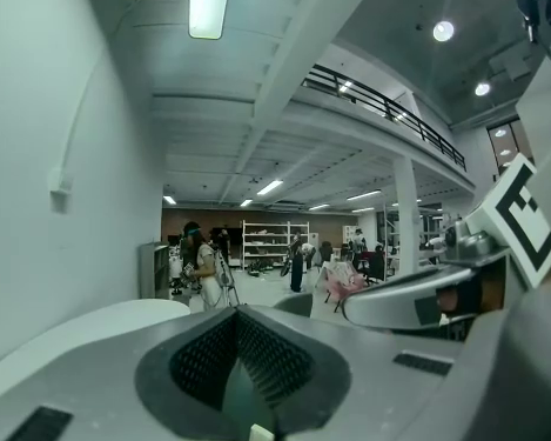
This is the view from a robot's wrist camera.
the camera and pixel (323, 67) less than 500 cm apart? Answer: yes
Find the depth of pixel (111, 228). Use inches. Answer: about 32.1 in
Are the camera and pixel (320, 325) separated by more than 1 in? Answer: yes
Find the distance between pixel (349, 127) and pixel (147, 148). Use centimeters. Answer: about 239.5 cm
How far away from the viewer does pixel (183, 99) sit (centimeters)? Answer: about 144.7 cm
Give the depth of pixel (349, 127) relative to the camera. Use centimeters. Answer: about 215.0 cm
